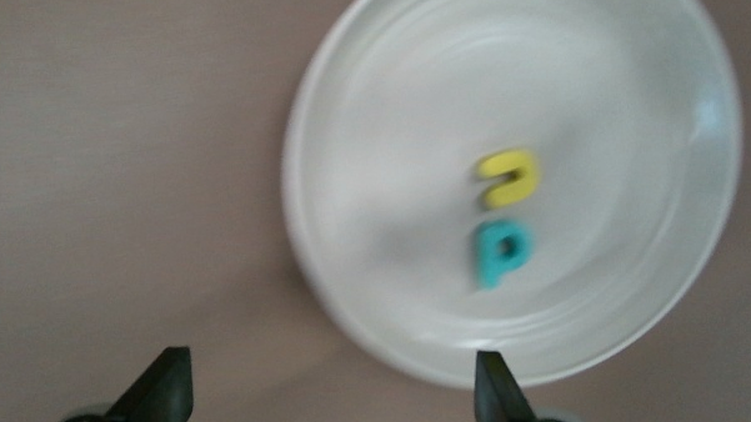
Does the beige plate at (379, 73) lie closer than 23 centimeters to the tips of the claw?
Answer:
yep
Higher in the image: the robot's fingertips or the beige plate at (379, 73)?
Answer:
the beige plate at (379, 73)
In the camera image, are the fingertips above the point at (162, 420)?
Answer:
yep
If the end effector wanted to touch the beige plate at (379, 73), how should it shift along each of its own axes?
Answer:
right: 1.6 centimeters; up: 10.2 centimeters; forward: 5.5 centimeters
